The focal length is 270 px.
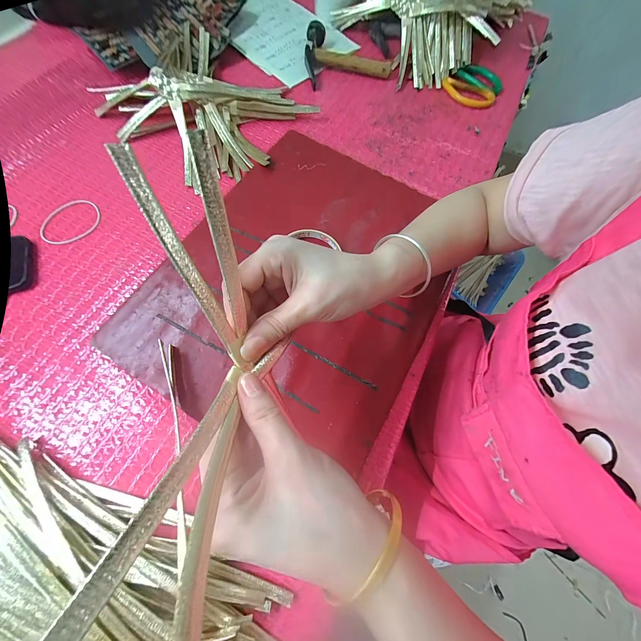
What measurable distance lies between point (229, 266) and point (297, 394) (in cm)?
17.3

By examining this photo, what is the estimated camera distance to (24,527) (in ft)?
0.737

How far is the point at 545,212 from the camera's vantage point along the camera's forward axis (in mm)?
223

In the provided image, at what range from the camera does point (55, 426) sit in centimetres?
27.4

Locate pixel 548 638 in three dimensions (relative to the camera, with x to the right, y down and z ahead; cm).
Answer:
(71.4, 99.5, 85.3)

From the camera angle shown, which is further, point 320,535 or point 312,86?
point 312,86

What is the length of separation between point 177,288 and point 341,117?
381mm

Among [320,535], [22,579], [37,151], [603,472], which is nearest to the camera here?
[320,535]

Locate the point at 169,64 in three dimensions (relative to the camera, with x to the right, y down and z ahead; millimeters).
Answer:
(-231, -393, 418)

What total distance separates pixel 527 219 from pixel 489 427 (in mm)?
191

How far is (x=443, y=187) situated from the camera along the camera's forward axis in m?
0.419

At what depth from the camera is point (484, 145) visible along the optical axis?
451 mm

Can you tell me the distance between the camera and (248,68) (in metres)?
0.510

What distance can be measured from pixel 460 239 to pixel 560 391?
15.1 centimetres

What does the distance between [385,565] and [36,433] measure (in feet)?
1.132

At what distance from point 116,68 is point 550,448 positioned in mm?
731

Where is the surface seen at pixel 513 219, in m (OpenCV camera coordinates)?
(0.178, -0.093, 0.251)

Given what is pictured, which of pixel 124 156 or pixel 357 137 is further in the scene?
pixel 357 137

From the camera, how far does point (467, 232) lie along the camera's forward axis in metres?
0.263

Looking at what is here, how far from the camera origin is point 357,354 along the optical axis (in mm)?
298

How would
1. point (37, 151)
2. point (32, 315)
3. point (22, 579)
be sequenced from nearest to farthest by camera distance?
point (22, 579), point (32, 315), point (37, 151)

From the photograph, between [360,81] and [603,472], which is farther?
[360,81]

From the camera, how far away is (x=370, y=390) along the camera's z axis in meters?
0.288
